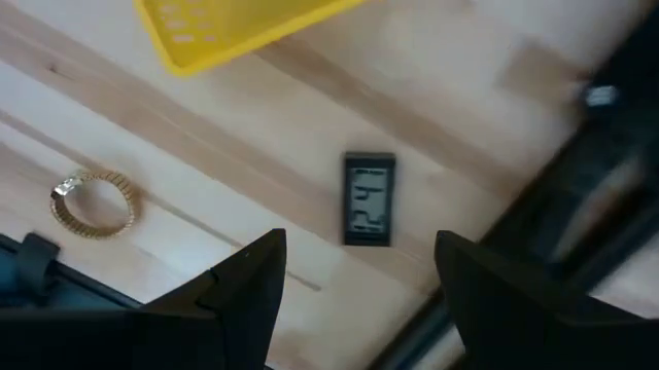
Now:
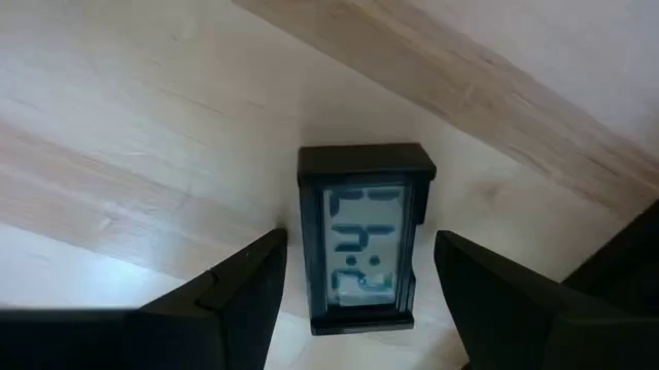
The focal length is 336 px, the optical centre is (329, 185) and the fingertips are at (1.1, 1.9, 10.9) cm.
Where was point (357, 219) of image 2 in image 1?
[365, 183]
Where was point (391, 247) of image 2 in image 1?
[381, 200]
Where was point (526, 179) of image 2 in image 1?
[447, 174]
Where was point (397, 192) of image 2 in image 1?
[383, 172]
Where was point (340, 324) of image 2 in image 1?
[356, 239]
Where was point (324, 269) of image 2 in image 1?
[350, 208]
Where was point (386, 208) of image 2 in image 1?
[378, 179]
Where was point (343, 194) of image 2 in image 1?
[359, 171]
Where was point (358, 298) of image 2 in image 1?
[365, 226]
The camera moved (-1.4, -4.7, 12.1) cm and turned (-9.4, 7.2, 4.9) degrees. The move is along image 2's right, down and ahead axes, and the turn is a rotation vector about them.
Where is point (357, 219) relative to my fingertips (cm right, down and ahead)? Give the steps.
In image 1: (365, 183)
Lens distortion: small
With the camera's turn undone = (365, 183) rotated by (9.4, -7.2, -4.9) degrees = (320, 126)
Disparity in y = 126 - 219 = -93 px
Pixels from centre = 126 - 185 = -59 px
Depth = (focal length * move down - pixels from centre * move ahead) / disparity = (336 * (-4.7) - (-59) * 12.1) / (-93) = (-1579.2 - (-713.9)) / (-93) = -865.3 / (-93) = 9.3 cm
Right of the camera = (x - centre x) * depth / focal length = (357 - 329) * 9.3 / 336 = 0.8 cm
Down from the camera = (y - centre y) * depth / focal length = (219 - 185) * 9.3 / 336 = 0.9 cm
From the fingertips = (right, down, depth) - fingertips = (0.8, 0.9, 9.3) - (1.1, 1.9, 10.9) = (-0.3, -1.0, -1.6) cm
Is that point where the fingertips would close? maybe
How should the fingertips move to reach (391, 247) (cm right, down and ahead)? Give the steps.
In image 1: (381, 200)
Lens distortion: small
With the camera's turn undone = (381, 200) rotated by (9.4, -7.2, -4.9) degrees = (337, 142)
Disparity in y = 142 - 247 = -105 px
Pixels from centre = 142 - 185 = -43 px
Depth = (focal length * move down - pixels from centre * move ahead) / disparity = (336 * (-4.7) - (-43) * 12.1) / (-105) = (-1579.2 - (-520.3)) / (-105) = -1058.9 / (-105) = 10.1 cm
Right of the camera = (x - centre x) * depth / focal length = (391 - 329) * 10.1 / 336 = 1.9 cm
Down from the camera = (y - centre y) * depth / focal length = (247 - 185) * 10.1 / 336 = 1.9 cm
From the fingertips = (right, down, depth) - fingertips = (1.9, 1.9, 10.1) - (1.1, 1.9, 10.9) = (0.8, 0.0, -0.8) cm
Is that point where the fingertips would close? yes
